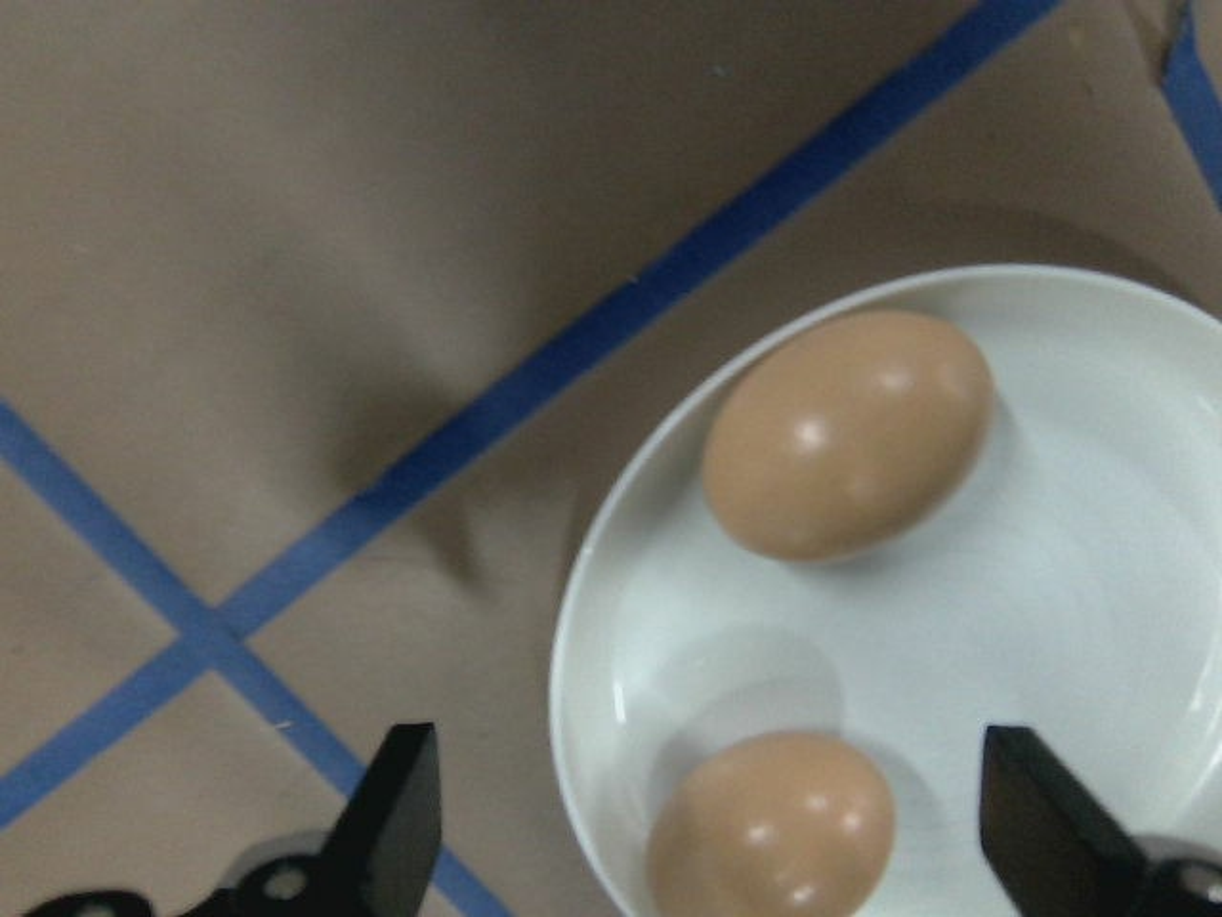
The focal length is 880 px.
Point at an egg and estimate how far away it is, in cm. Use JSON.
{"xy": [778, 830], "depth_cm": 18.7}
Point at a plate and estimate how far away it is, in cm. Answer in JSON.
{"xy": [1051, 602], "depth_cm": 20.8}
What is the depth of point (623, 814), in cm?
20.9
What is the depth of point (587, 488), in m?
0.196
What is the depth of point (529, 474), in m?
0.194
